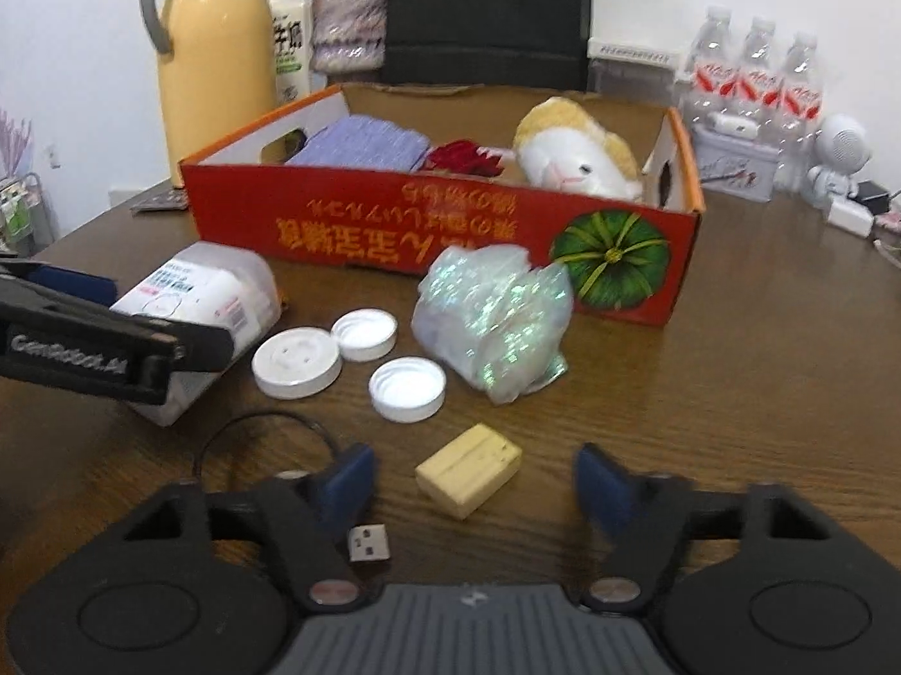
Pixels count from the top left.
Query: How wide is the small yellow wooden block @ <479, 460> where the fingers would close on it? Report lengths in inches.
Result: 0.9 in
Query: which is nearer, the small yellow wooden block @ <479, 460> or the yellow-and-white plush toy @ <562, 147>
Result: the small yellow wooden block
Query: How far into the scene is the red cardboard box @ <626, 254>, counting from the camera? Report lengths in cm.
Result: 22.0 cm
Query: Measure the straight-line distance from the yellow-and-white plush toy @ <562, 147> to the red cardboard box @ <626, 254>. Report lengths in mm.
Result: 92 mm
